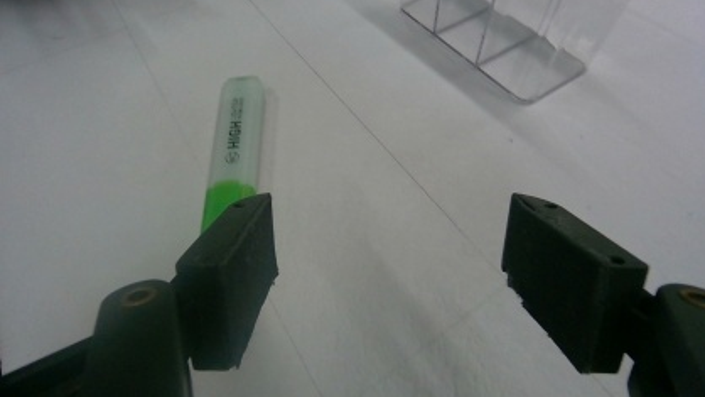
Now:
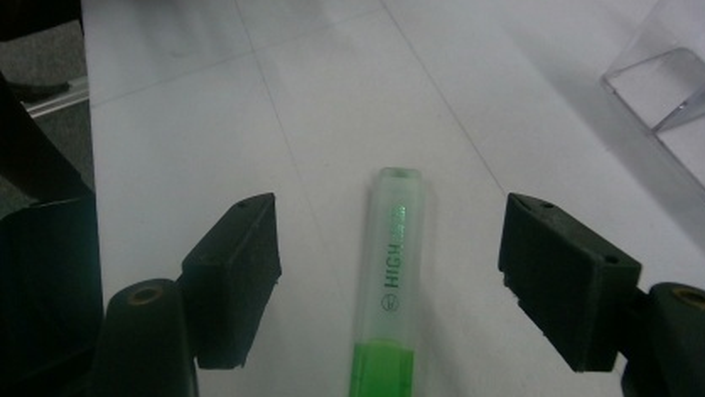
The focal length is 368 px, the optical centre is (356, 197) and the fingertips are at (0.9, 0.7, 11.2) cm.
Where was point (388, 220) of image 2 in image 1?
[231, 108]
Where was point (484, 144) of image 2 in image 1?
[314, 59]
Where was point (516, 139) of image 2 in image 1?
[338, 53]
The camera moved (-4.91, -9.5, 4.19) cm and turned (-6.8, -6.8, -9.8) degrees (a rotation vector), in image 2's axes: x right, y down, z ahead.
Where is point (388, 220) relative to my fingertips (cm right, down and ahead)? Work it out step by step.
Same point in image 1: (231, 108)
Lens distortion: small
Without the rotation = (231, 108) rotated by (6.8, 6.8, 9.8) degrees = (295, 47)
Shift in y = 47 - 220 = -173 px
Pixels from centre = 47 - 197 = -150 px
Depth = (focal length * move down - pixels from centre * move ahead) / shift = (368 * (-9.5) - (-150) * 4.19) / (-173) = (-3496 - (-628.5)) / (-173) = -2867.5 / (-173) = 16.6 cm
Right of the camera = (x - centre x) * depth / focal length = (388 - 356) * 16.6 / 368 = 1.4 cm
Down from the camera = (y - centre y) * depth / focal length = (220 - 197) * 16.6 / 368 = 1.0 cm
From the fingertips = (right, down, depth) - fingertips = (1.4, 1.0, 16.6) - (0.9, 0.7, 11.2) = (0.5, 0.3, 5.4) cm
If I closed now, would that point be between the fingertips? no
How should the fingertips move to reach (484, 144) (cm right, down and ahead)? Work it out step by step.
Same point in image 1: (314, 59)
Lens distortion: small
Without the rotation = (314, 59) rotated by (6.8, 6.8, 9.8) degrees = (386, 6)
Shift in y = 6 - 144 = -138 px
Pixels from centre = 6 - 197 = -191 px
Depth = (focal length * move down - pixels from centre * move ahead) / shift = (368 * (-9.5) - (-191) * 4.19) / (-138) = (-3496 - (-800.29)) / (-138) = -2695.71 / (-138) = 19.5 cm
Right of the camera = (x - centre x) * depth / focal length = (484 - 356) * 19.5 / 368 = 6.8 cm
Down from the camera = (y - centre y) * depth / focal length = (144 - 197) * 19.5 / 368 = -2.8 cm
From the fingertips = (right, down, depth) - fingertips = (6.8, -2.8, 19.5) - (0.9, 0.7, 11.2) = (5.9, -3.5, 8.3) cm
If I closed now, would that point be between the fingertips? no
